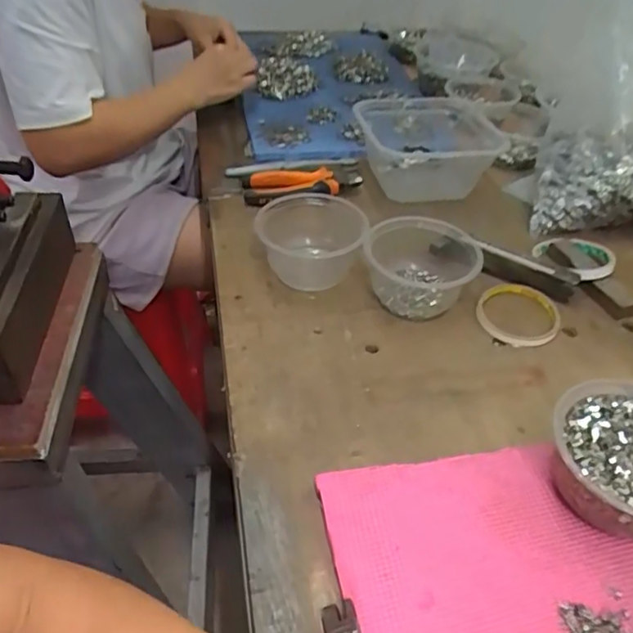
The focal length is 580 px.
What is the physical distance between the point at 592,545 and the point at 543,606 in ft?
0.206

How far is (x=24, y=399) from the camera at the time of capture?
530mm

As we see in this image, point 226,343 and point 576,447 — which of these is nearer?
point 576,447

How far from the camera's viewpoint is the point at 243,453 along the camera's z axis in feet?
1.514

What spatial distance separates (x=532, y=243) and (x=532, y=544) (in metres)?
0.400

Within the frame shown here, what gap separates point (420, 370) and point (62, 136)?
53.8 centimetres

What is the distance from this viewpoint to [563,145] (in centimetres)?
72.0

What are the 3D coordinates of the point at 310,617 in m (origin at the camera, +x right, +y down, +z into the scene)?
(-0.004, 0.193, 0.372)

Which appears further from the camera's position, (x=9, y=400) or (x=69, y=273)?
(x=69, y=273)

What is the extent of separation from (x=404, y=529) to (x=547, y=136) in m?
0.570

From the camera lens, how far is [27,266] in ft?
1.925

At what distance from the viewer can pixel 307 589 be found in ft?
1.270

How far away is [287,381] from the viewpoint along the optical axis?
51.6cm

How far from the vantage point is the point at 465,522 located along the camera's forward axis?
0.416 meters

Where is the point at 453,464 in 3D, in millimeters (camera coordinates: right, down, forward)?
(107, 115, 453)

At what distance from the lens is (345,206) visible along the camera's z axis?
0.617 meters

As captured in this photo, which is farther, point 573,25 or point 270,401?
point 573,25

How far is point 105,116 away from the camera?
0.750 meters

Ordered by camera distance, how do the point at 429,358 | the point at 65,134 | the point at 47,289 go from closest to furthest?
the point at 429,358 → the point at 47,289 → the point at 65,134

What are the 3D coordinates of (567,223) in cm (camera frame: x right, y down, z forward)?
(30.5, -11.3, 70.5)

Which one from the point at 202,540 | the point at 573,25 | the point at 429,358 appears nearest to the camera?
the point at 429,358

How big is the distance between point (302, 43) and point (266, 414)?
2.986ft

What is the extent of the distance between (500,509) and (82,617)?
0.285 meters
